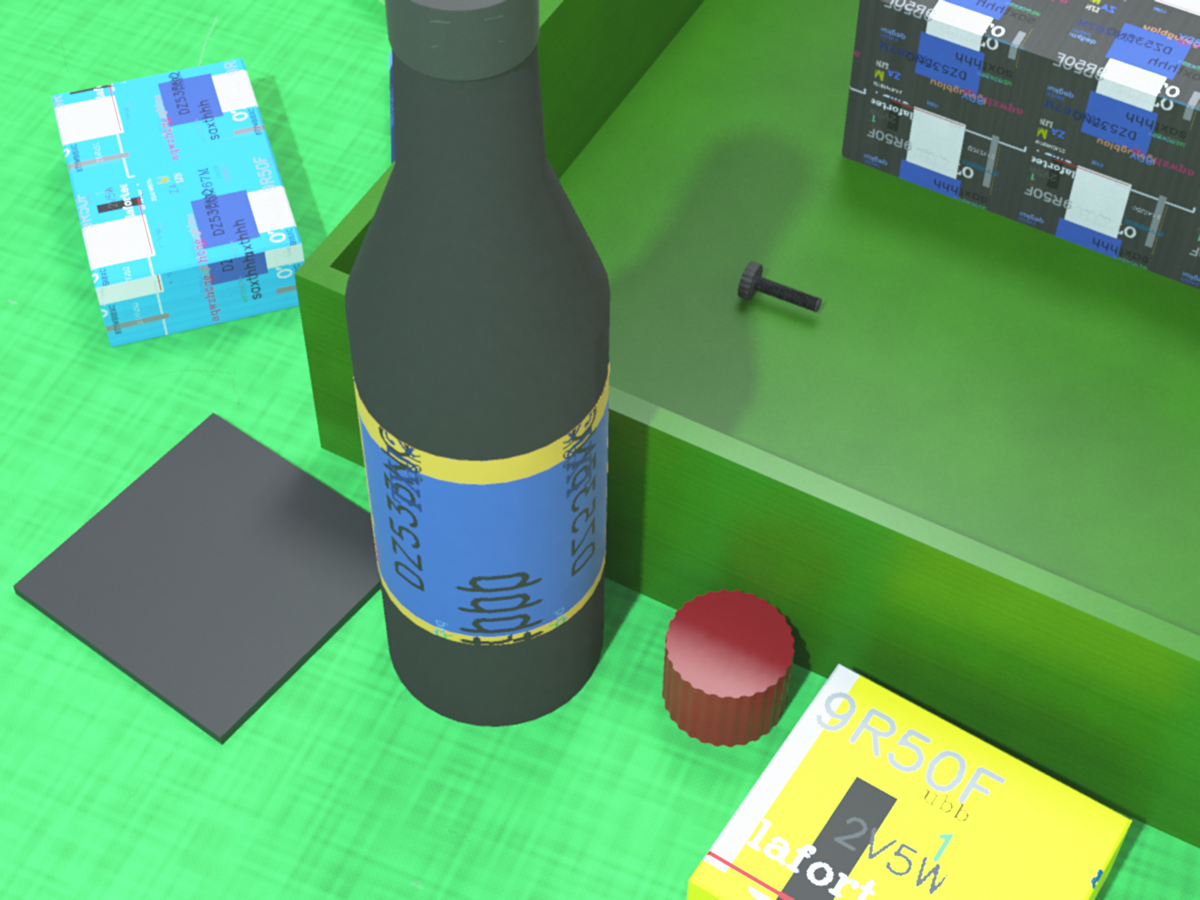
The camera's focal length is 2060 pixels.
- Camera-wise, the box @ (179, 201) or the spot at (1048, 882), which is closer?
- the spot at (1048, 882)
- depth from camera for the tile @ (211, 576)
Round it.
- about 58cm
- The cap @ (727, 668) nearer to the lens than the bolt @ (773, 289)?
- yes
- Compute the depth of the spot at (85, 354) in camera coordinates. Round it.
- about 64cm
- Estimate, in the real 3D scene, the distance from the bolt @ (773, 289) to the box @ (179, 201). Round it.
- about 19cm
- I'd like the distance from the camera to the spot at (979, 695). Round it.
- about 53cm
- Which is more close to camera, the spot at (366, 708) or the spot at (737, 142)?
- the spot at (366, 708)
